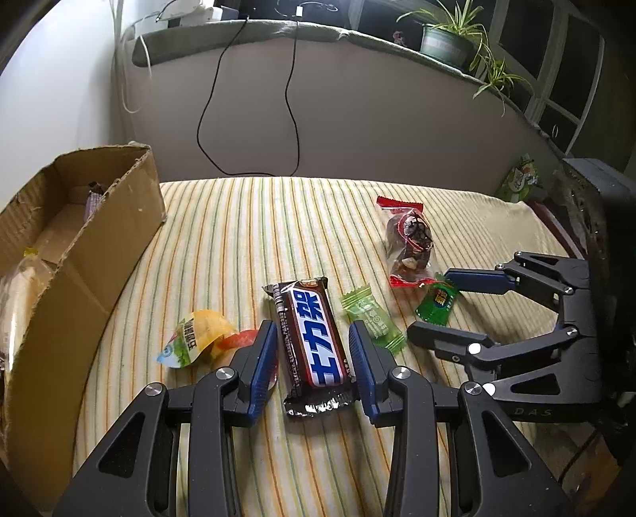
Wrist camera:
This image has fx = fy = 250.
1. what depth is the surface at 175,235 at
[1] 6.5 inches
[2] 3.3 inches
1
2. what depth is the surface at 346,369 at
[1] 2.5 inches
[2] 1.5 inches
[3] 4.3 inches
3
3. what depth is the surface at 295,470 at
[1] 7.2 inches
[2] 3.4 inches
2
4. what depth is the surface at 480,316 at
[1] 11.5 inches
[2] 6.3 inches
2
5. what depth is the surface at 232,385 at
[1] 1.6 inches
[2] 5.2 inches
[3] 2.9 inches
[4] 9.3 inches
3
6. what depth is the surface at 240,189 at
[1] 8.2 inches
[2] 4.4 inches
1
